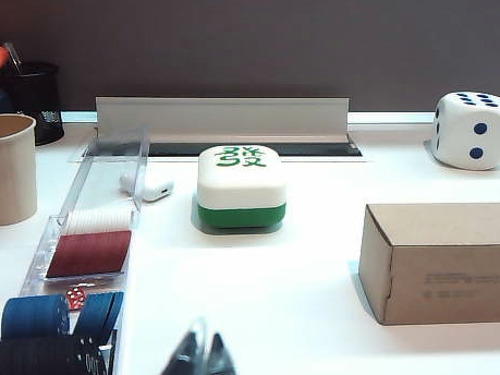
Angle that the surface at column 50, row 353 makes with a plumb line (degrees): 74
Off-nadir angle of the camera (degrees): 64
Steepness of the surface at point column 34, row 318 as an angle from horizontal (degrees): 26
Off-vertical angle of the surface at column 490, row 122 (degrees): 5
